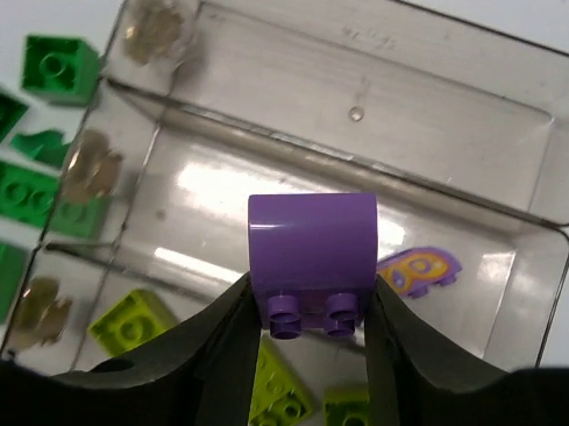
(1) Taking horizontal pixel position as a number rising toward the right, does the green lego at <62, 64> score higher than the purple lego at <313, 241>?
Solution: no
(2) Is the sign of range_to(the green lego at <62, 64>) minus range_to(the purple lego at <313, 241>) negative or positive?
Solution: positive
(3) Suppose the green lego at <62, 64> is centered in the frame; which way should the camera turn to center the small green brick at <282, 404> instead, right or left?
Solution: right
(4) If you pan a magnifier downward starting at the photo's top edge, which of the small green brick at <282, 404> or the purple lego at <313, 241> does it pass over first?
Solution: the purple lego
